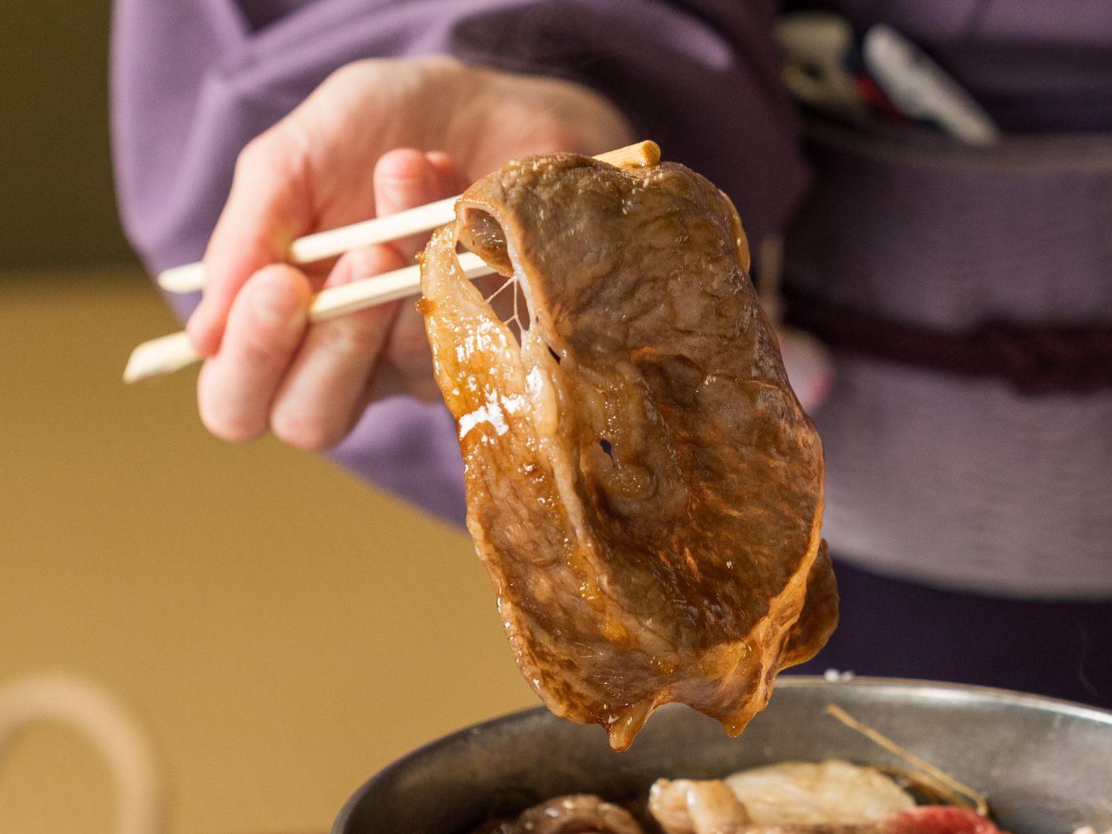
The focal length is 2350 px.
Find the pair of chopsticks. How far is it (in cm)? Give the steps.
Position in the image: (335, 246)
Edges: (126, 364), (658, 151)
Size in the image = √((658 - 126)² + (364 - 151)²) = 573 px
True size ≈ 14.1 cm
Distance = focal length · true size / size in the image = 2350 · 14.1 / 573 = 57.8 cm
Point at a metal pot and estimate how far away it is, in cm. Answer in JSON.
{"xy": [935, 723], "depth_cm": 58.7}
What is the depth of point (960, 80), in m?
0.746
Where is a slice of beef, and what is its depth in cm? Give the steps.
Position in the image: (630, 441)
Edges: (549, 155), (731, 732)
Size in the image = √((731 - 549)² + (732 - 155)²) = 605 px
True size ≈ 12.7 cm
Distance = focal length · true size / size in the image = 2350 · 12.7 / 605 = 49.3 cm
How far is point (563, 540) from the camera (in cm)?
48.4
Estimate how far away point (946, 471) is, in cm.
76.7
